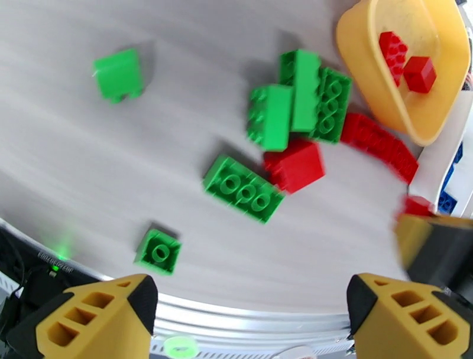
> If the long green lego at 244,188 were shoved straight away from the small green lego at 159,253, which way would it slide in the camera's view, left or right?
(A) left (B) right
(B) right
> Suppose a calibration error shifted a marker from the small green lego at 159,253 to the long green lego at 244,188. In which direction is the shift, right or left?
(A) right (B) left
(A) right
